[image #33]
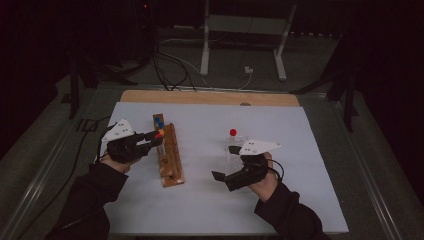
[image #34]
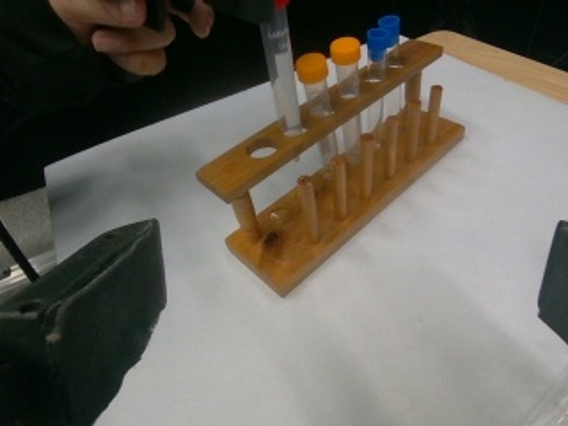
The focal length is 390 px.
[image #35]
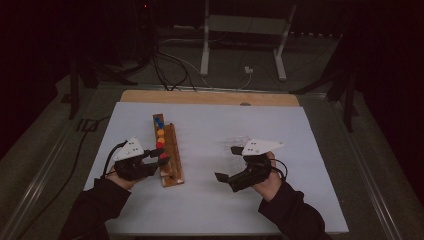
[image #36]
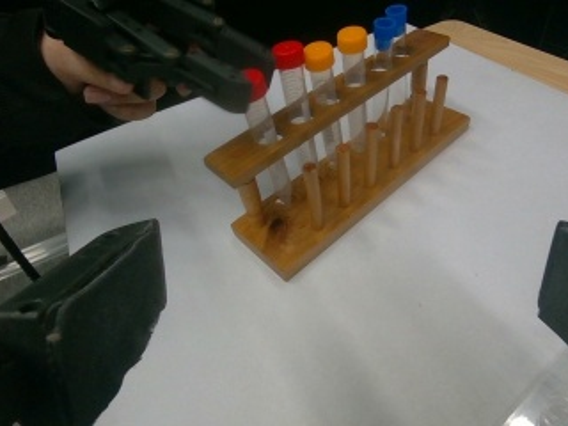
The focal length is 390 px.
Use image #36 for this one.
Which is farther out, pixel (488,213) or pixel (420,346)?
Pixel (488,213) lies farther out.
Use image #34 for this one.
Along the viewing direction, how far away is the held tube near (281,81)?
The held tube near (281,81) sits about 244 mm away.
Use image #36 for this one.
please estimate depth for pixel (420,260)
It's 275 mm away.
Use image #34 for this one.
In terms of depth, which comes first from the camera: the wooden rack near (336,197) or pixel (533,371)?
Pixel (533,371) is the nearer one.
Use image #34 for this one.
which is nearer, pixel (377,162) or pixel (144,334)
Looks like pixel (144,334).
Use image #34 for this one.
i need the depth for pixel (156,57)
The depth is 276 mm.
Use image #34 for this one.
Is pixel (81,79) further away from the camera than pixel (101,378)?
yes
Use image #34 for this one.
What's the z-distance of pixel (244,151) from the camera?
261 mm from the camera.
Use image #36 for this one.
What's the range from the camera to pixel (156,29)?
264 mm from the camera.
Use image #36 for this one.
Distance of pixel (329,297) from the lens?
Approximately 268 mm.
